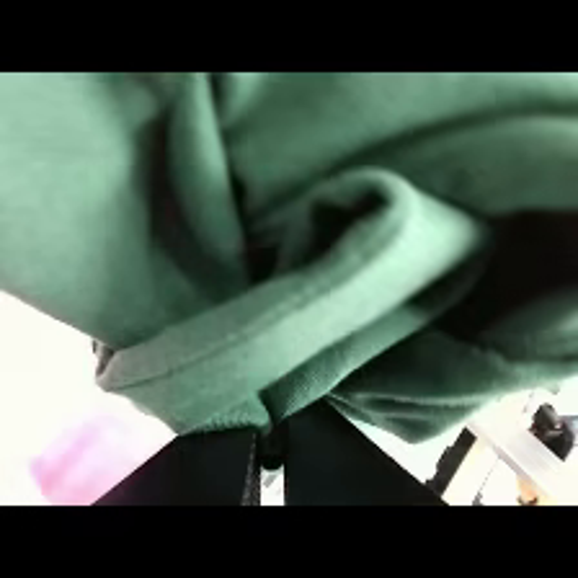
In this picture, how far from the camera is pixel (568,476)? Roughly is fine. approx. 50 centimetres
66 centimetres: is pixel (519,463) farther than that from the camera? Return a boolean. false
Report the point-to-point distance between pixel (568,476) and pixel (519,463). Roughly is fine. approx. 4 centimetres
